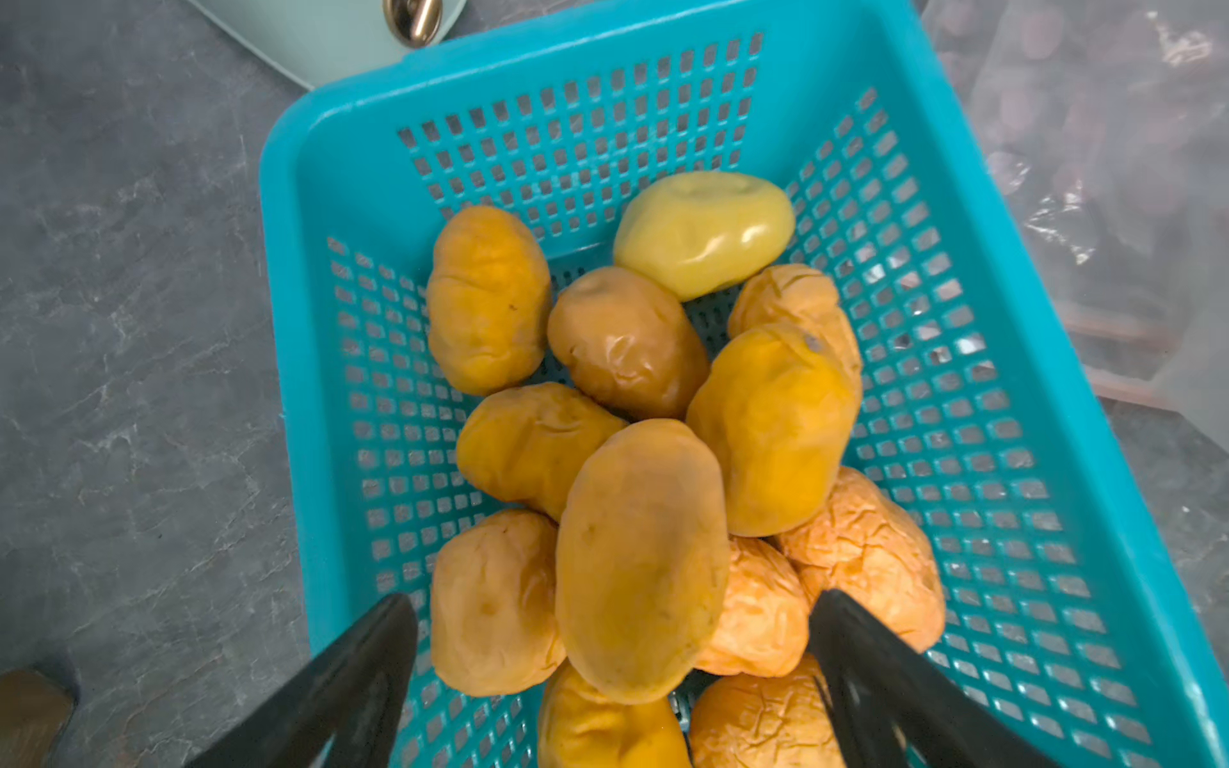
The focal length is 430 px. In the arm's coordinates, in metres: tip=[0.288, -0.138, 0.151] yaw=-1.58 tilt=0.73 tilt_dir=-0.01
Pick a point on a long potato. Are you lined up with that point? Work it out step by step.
Long potato: at (641, 558)
Spot straight below the gripper: (611, 598)
Offset right in the image: about 0.009 m
Offset up in the image: about 0.011 m
Image right, in the arm's axes = (cos(yaw), sin(yaw)) = (cos(-1.58), sin(-1.58)) = (-0.009, -1.000)
Image up, in the arm's axes = (-sin(yaw), cos(yaw)) = (1.000, -0.009)
Move = offset right * image right + offset up * image up = 0.009 * (-0.009, -1.000) + 0.011 * (1.000, -0.009) = (0.011, -0.009) m
Target = tip + move = (0.288, -0.138) + (0.011, -0.009) = (0.299, -0.147) m
Distance to move = sqrt(0.011^2 + (-0.009)^2) = 0.014 m
Lined up (within 0.02 m)? 0.014 < 0.02, so yes
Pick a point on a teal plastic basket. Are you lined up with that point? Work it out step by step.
Teal plastic basket: at (285, 344)
Spot straight below the gripper: (611, 598)
Offset right in the image: about -0.118 m
Offset up in the image: about 0.079 m
Image right, in the arm's axes = (cos(yaw), sin(yaw)) = (cos(-1.58), sin(-1.58)) = (-0.009, -1.000)
Image up, in the arm's axes = (-sin(yaw), cos(yaw)) = (1.000, -0.009)
Move = offset right * image right + offset up * image up = -0.118 * (-0.009, -1.000) + 0.079 * (1.000, -0.009) = (0.080, 0.117) m
Target = tip + move = (0.288, -0.138) + (0.080, 0.117) = (0.368, -0.021) m
Distance to move = sqrt(0.080^2 + 0.117^2) = 0.142 m
Lined up (within 0.02 m)? 0.142 >= 0.02, so no
